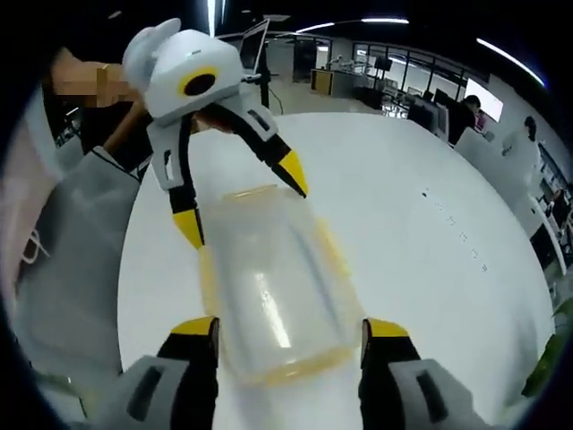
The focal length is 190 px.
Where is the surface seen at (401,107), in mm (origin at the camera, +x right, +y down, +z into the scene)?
(2648, -2844, 3146)

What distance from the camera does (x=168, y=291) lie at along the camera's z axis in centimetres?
19.7

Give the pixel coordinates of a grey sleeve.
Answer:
[68, 259]

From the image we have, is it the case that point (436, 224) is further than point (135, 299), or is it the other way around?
point (436, 224)

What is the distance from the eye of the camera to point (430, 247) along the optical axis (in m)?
0.242

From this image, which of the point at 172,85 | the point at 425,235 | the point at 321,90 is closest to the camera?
the point at 172,85

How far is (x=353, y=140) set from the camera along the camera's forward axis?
0.456 m

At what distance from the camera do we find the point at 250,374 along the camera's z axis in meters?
0.145

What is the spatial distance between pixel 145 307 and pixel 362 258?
29.7 centimetres

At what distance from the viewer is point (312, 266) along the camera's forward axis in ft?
0.727

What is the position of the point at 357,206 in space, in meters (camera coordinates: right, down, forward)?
(0.113, -0.035, 0.292)

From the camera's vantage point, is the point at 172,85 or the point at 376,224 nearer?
the point at 172,85

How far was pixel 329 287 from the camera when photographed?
20.6 centimetres

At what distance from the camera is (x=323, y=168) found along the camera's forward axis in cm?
35.6

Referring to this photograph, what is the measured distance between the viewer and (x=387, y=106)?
10.875 feet

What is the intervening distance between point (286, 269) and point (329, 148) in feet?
1.067

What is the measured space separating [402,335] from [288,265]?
161 mm

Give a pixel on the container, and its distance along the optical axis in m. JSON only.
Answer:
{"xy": [269, 282], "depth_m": 0.195}

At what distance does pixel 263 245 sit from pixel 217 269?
0.062 m
